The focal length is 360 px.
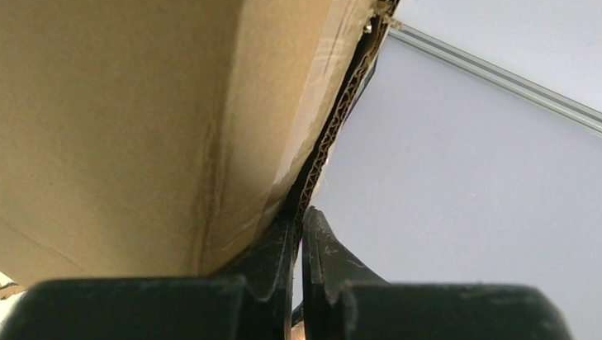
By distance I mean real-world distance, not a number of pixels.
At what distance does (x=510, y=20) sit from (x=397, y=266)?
51.2 centimetres

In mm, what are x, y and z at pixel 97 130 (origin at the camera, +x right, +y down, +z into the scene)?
(-48, -9, 85)

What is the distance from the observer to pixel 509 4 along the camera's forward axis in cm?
58.3

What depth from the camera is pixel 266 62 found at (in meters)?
0.07

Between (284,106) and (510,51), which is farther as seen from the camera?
(510,51)

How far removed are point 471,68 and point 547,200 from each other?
0.32m

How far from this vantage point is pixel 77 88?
0.08 metres

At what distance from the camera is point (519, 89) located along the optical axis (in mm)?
747

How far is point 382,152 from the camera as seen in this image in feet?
2.57

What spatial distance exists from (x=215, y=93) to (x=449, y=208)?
757mm

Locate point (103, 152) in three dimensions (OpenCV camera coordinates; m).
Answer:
(-0.048, -0.004, 0.087)

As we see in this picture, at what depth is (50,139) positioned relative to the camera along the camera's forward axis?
3.67 inches

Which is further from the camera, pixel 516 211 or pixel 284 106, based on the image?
pixel 516 211

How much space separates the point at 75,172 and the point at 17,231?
0.05 meters

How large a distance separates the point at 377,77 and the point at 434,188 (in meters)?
0.28

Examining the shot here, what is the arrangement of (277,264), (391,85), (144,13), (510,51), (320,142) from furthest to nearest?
(391,85) → (510,51) → (320,142) → (277,264) → (144,13)

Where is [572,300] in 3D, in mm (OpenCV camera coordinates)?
(531, 256, 677)

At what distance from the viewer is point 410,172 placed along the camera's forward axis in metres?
0.77

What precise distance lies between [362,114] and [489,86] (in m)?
0.28

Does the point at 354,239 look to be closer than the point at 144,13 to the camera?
No

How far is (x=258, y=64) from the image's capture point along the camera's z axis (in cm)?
7.0

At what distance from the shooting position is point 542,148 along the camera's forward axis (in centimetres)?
73.4

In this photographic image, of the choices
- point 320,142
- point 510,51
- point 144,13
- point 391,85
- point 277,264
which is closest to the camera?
point 144,13
